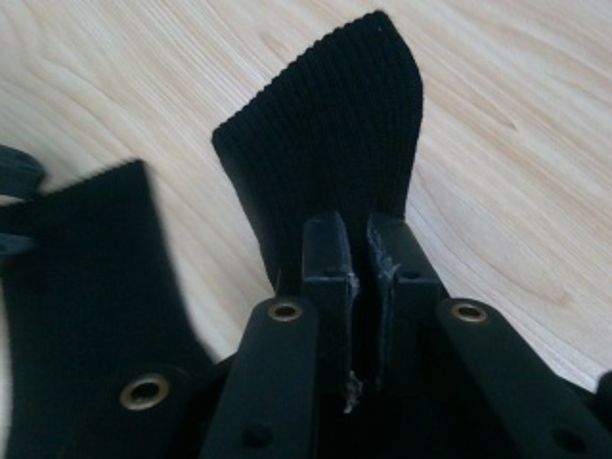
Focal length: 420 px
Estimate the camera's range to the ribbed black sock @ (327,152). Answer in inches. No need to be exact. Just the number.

4

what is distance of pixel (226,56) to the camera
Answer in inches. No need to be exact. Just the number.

9

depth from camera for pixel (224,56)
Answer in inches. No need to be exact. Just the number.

9

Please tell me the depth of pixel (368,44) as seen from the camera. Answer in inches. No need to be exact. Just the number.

4

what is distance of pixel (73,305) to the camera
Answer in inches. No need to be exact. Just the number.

7

